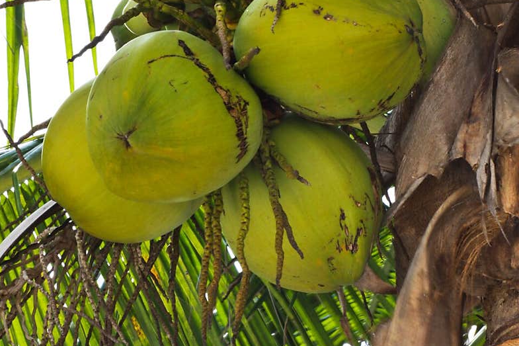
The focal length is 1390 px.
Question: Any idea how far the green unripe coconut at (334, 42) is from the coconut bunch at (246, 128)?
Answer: approximately 0.14 metres

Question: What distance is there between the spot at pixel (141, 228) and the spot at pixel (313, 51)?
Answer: approximately 0.32 metres

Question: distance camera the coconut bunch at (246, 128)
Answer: approximately 1.62 metres

